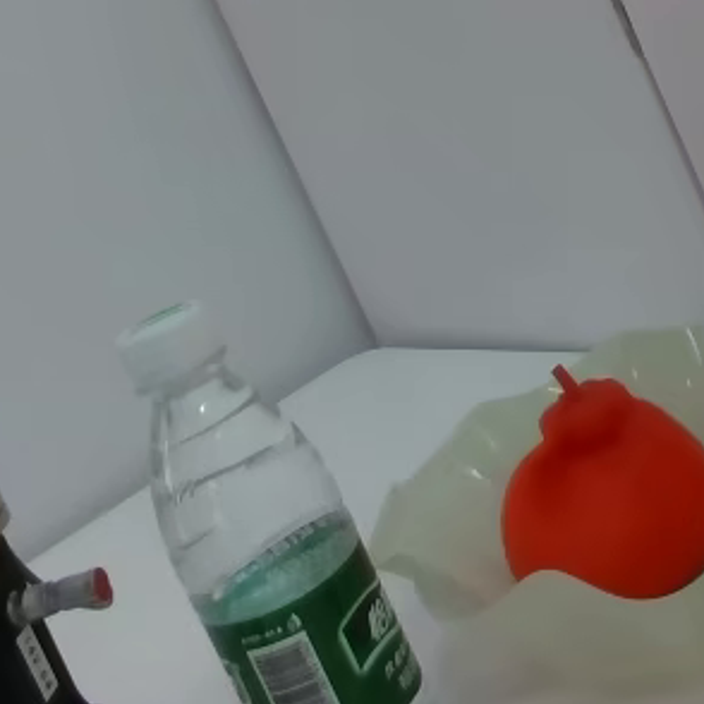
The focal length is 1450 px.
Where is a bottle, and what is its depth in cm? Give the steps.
Location: (271, 556)
Endpoints: (170, 562), (335, 486)
Span in pixels = √((335 − 170)² + (562 − 486)²) = 182 px
Physical span ≈ 6.0 cm
Distance from the camera = focal length × physical span ÷ span in pixels = 1450 × 6.0 ÷ 182 = 47.8 cm
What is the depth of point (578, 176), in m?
0.760
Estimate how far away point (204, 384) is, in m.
0.477
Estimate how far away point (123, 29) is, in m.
0.990
